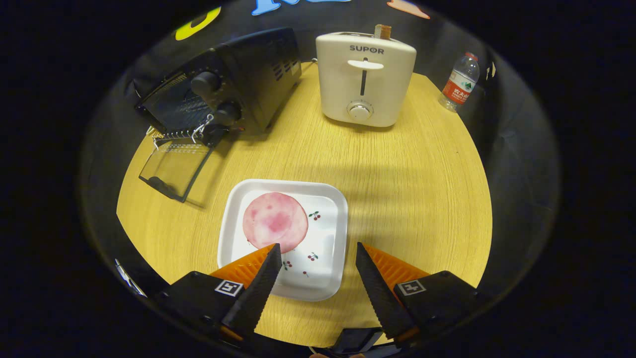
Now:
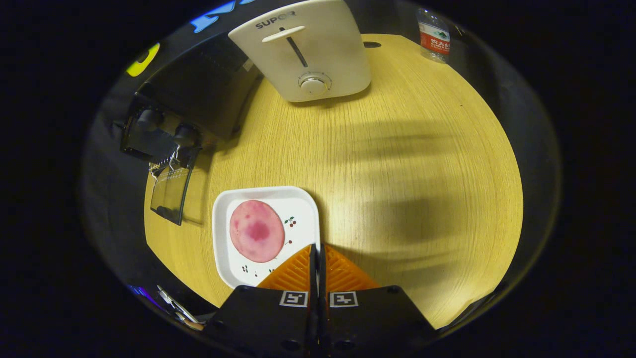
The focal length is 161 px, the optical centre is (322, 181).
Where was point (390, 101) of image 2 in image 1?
[406, 139]
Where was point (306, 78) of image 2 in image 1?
[357, 104]
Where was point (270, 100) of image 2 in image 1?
[305, 109]
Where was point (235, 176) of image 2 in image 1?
[260, 168]
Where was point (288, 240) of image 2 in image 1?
[307, 235]
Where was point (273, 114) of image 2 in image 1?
[308, 122]
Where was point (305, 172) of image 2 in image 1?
[334, 180]
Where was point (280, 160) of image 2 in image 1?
[312, 165]
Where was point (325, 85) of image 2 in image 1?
[368, 115]
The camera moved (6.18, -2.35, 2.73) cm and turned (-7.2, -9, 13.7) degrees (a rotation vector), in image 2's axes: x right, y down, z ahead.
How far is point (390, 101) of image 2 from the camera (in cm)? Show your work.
Match in image 1: (406, 139)
Lens distortion: too large to triangulate
Estimated depth ≈ 17.5 cm
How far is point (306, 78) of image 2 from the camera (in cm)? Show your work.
Match in image 1: (357, 104)
Lens distortion: too large to triangulate
Estimated depth ≈ 14.6 cm
